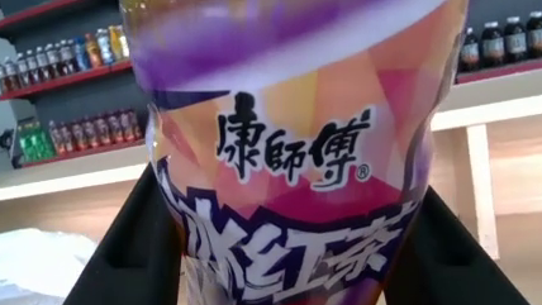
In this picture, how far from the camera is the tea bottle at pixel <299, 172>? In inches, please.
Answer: 2.7 in.
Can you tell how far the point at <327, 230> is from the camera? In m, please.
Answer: 0.074 m.
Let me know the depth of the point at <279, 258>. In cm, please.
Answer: 7.6 cm.
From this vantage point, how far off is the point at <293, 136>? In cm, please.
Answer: 6.4 cm.
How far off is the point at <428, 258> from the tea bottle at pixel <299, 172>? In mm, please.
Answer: 35 mm.
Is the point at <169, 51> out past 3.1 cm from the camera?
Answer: Yes.
